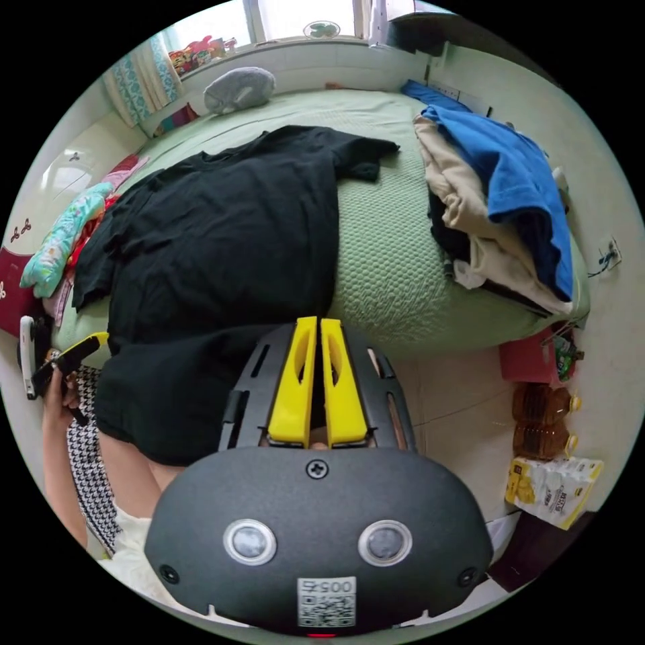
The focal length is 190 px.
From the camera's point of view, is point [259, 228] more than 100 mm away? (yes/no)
Yes
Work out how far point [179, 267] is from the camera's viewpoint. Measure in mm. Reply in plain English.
Seen from the camera, point [179, 267] lies at a depth of 221 mm.
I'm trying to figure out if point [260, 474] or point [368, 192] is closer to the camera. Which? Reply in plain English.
Comparing point [260, 474] with point [368, 192], the nearer to the camera is point [260, 474].
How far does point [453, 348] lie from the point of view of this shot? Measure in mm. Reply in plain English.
From where the picture was taken, point [453, 348] is about 234 mm away.
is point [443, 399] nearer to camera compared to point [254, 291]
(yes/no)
No
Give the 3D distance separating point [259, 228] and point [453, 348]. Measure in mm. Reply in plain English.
Point [259, 228] and point [453, 348] sit about 319 mm from each other.
